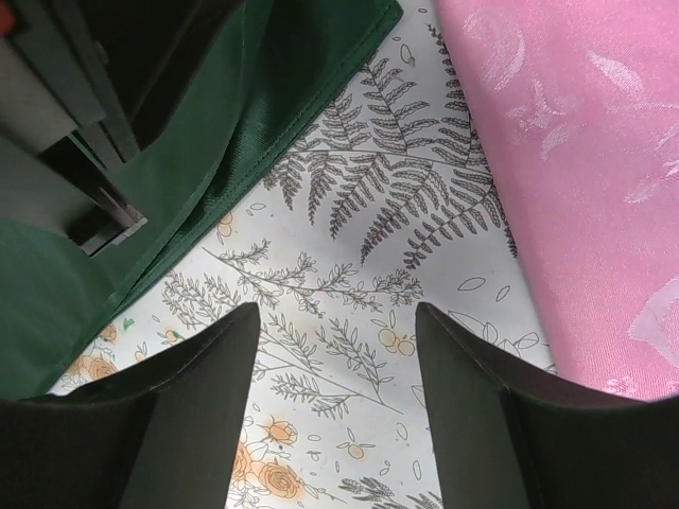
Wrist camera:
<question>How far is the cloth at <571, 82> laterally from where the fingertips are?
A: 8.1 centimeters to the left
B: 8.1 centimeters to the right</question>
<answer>B</answer>
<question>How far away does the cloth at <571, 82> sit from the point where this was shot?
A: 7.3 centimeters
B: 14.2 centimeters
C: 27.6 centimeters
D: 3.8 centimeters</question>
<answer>B</answer>
